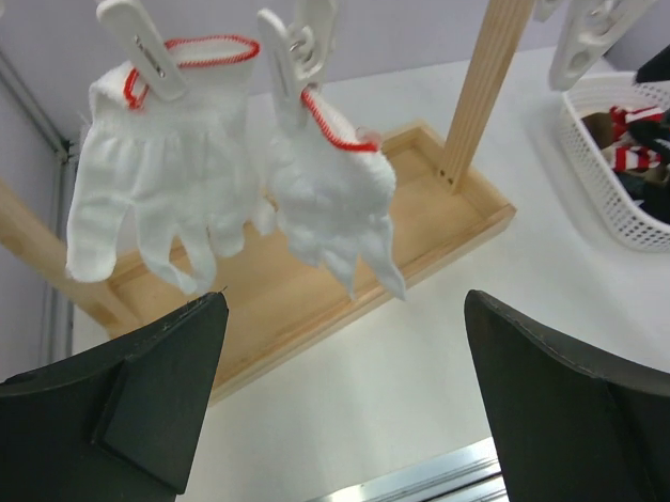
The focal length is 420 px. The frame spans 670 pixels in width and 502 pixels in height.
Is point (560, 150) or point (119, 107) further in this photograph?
point (560, 150)

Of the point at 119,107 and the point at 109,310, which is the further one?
the point at 109,310

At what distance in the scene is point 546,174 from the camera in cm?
72.2

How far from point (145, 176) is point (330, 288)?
16.07 inches

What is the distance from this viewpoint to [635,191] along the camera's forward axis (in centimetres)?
64.4

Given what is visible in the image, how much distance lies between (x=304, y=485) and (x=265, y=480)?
44 mm

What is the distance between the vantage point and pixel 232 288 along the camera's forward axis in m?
0.594

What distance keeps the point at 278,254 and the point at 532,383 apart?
54.6 cm

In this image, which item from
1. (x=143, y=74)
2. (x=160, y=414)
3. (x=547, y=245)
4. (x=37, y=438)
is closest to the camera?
(x=37, y=438)

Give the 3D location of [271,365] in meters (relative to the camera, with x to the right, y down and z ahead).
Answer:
(-0.080, 0.145, 0.529)

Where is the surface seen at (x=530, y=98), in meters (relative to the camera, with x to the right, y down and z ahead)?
(0.396, -0.308, 0.831)

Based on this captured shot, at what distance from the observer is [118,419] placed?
0.082 meters

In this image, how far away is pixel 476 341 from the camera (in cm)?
13.7

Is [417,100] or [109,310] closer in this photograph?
[109,310]

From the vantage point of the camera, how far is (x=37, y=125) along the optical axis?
2.354ft

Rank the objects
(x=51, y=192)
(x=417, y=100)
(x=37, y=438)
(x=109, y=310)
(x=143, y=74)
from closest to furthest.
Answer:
(x=37, y=438) < (x=143, y=74) < (x=109, y=310) < (x=51, y=192) < (x=417, y=100)

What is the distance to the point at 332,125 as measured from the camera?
16.9cm

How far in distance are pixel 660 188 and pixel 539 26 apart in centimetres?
46.6

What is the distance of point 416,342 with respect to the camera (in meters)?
0.559

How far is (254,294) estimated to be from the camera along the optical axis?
59.0cm

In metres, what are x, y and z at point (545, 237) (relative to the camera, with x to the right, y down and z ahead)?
(0.332, -0.021, 0.651)

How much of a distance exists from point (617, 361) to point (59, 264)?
39.5cm

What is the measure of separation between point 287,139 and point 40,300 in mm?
563
